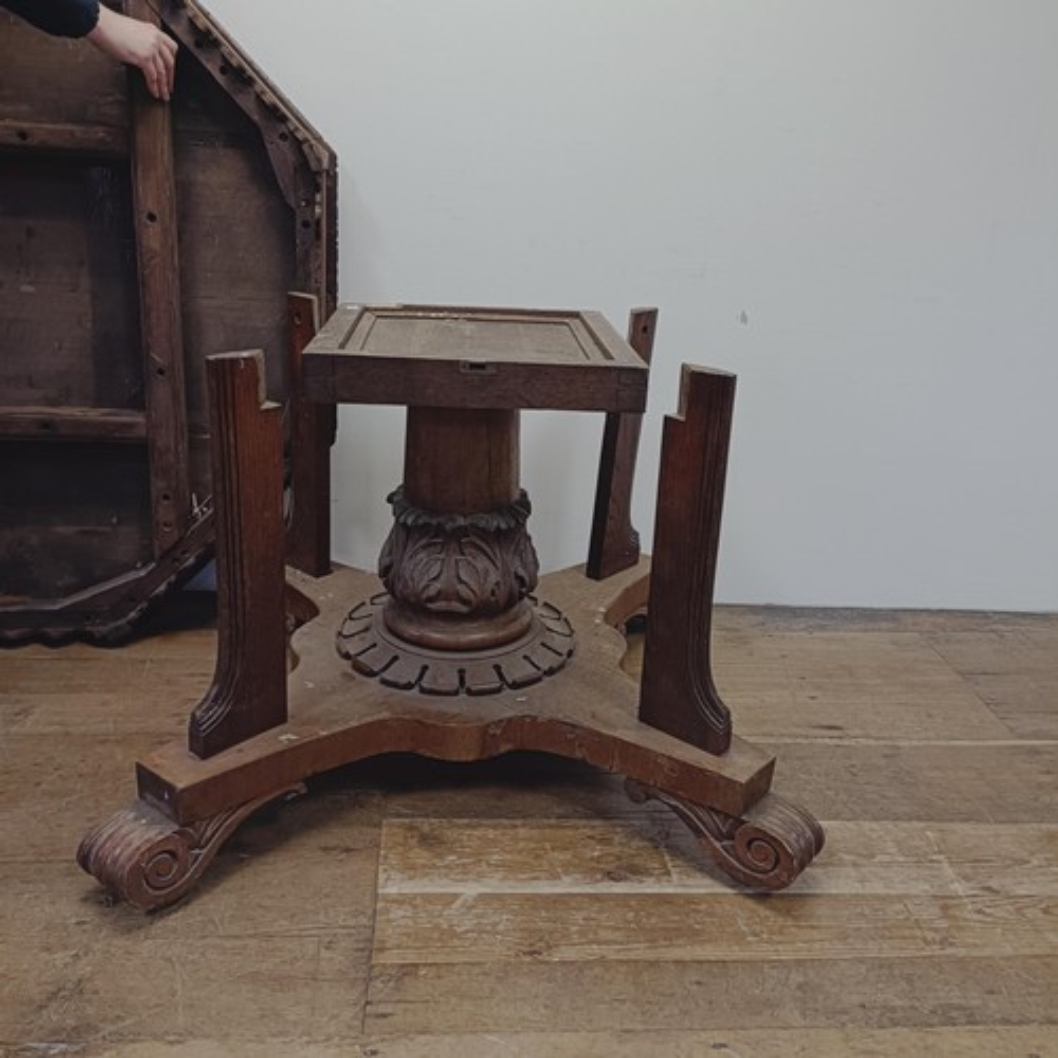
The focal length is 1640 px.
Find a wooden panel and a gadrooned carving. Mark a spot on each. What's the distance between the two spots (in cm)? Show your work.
Wooden panel: pixel (475, 360), depth ~ 211.4 cm
Gadrooned carving: pixel (455, 663), depth ~ 243.4 cm
Difference across the image ~ 41.8 cm
Depth difference = 243.4 - 211.4 = 32.0 cm
Distance = sqrt(difference across the image**2 + depth difference**2) = sqrt(41.8**2 + 32.0**2) = 52.6 cm
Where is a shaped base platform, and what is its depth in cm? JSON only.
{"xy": [453, 733], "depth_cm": 231.2}
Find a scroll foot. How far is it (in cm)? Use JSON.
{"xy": [159, 849], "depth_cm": 210.6}
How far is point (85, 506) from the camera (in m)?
2.86
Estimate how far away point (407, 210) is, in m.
2.88
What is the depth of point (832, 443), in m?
3.09
